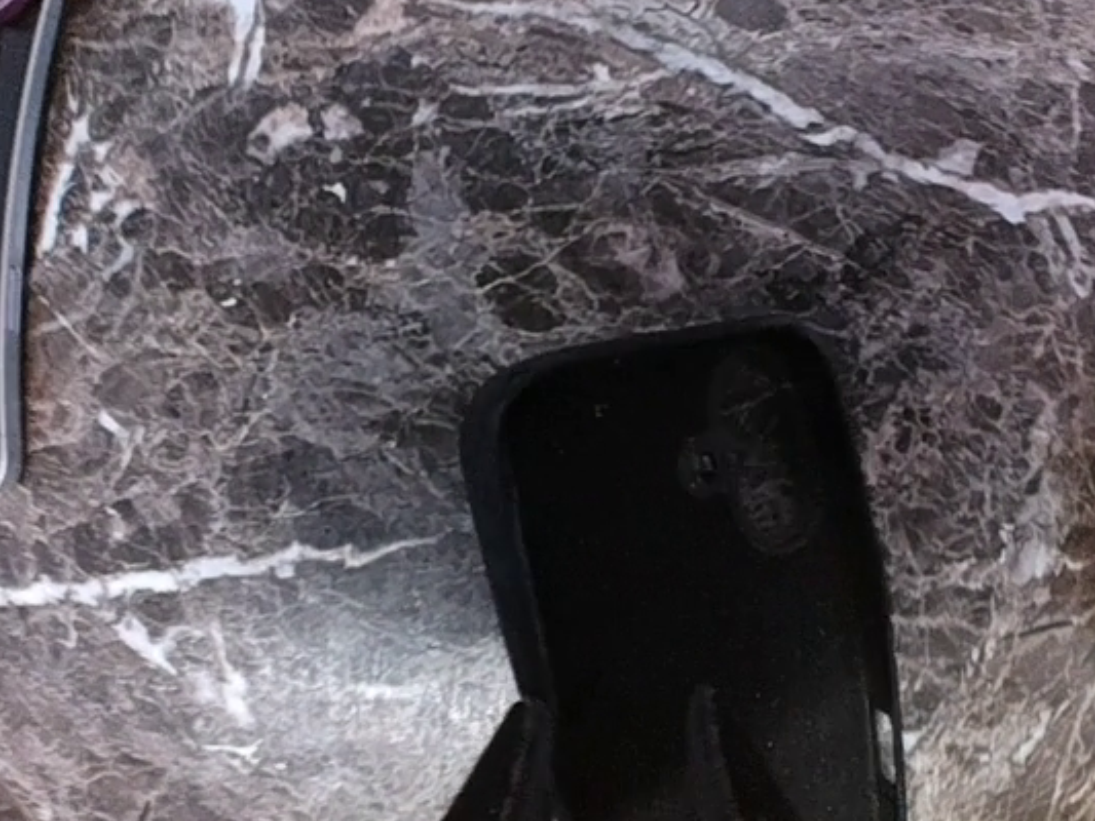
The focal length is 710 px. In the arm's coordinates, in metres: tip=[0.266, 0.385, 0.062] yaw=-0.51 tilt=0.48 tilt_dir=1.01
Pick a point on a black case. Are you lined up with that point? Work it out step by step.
Black case: pixel (699, 579)
Going straight down, the gripper lands at: (616, 633)
Offset right in the picture ≈ 0.017 m
Offset up in the picture ≈ 0.011 m
Picture right, in the arm's axes = (cos(yaw), sin(yaw)) = (cos(-0.51), sin(-0.51)) = (0.873, -0.488)
Picture up, in the arm's axes = (-sin(yaw), cos(yaw)) = (0.488, 0.873)
Move = offset right × picture right + offset up × picture up = 0.017 × (0.873, -0.488) + 0.011 × (0.488, 0.873) = (0.020, 0.001) m
Target = tip + move = (0.266, 0.385) + (0.020, 0.001) = (0.286, 0.386) m
Distance to move = √(0.020² + 0.001²) = 0.02002 m
Lined up (within 0.02 m)? 0.02002 ≥ 0.02, so no
